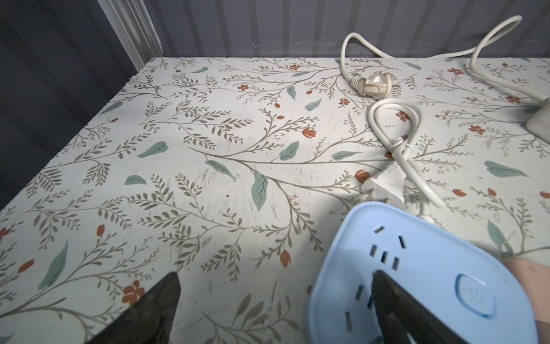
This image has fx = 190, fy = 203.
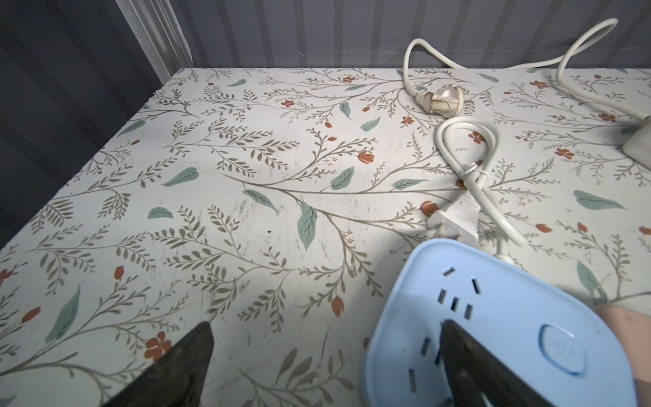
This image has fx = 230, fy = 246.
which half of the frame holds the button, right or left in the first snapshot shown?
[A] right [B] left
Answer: [A] right
